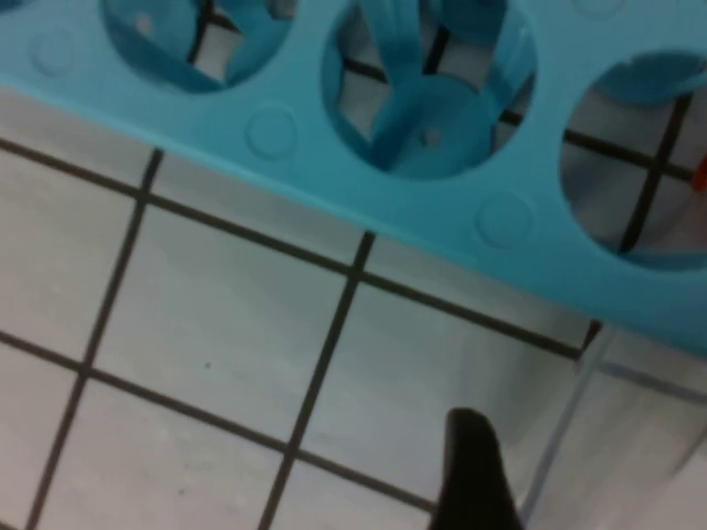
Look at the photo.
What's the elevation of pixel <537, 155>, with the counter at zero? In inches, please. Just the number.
2.0

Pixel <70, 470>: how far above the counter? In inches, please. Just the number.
0.0

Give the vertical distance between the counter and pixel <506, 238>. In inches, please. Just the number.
2.0

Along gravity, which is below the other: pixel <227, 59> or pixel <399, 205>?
pixel <227, 59>

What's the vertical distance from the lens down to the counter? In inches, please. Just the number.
5.9

